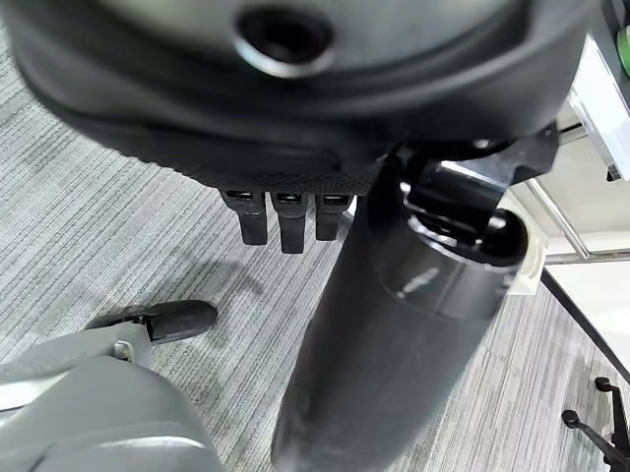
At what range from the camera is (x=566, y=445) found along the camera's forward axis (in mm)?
1213

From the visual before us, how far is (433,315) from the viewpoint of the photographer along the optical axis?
0.225ft

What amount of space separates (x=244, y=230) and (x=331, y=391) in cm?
11.0

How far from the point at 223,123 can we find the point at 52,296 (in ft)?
2.04

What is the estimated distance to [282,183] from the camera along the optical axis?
8.0 cm

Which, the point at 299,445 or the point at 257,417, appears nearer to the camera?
the point at 299,445

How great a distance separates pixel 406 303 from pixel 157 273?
1.924 ft

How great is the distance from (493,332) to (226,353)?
0.93 metres

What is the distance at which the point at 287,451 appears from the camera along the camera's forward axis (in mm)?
115

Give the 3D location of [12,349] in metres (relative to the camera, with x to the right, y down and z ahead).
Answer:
(-0.494, 0.160, 0.456)

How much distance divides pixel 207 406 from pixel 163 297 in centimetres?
22.9

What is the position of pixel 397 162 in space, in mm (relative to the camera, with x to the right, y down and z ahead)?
(16, -20, 69)

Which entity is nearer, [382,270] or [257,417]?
[382,270]

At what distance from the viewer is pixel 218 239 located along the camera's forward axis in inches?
23.36

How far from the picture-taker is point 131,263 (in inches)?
21.08

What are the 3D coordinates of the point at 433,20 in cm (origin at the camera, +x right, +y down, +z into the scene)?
(1.4, -3.1, 4.0)

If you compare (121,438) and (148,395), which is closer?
(121,438)

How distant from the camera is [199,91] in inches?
1.85

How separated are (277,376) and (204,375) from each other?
15.1 centimetres

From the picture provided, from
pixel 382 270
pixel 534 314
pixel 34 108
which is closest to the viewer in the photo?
pixel 382 270

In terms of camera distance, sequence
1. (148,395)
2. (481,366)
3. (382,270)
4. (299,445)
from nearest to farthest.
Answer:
(382,270) → (299,445) → (148,395) → (481,366)

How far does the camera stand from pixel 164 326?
1.681 feet

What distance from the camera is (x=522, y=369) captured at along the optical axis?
44.78 inches
